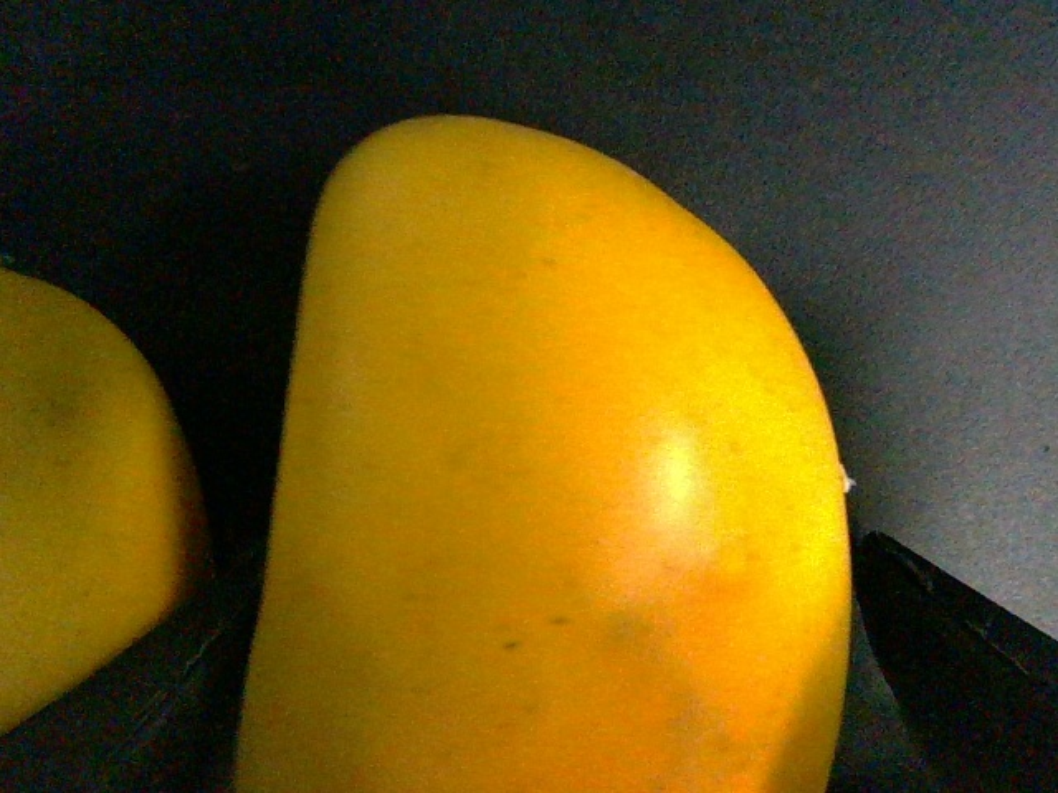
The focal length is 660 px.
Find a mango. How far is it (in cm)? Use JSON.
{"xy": [546, 479], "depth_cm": 5.9}
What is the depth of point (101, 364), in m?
0.08
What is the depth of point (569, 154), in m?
0.07
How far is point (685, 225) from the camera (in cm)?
7.1
